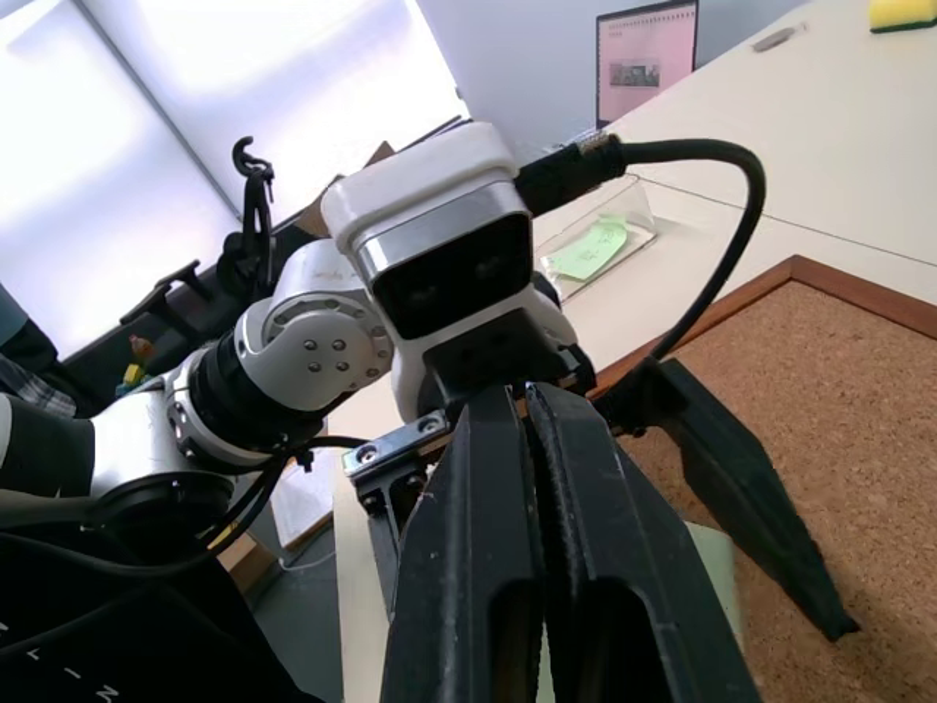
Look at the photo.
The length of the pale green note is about 3 inches.
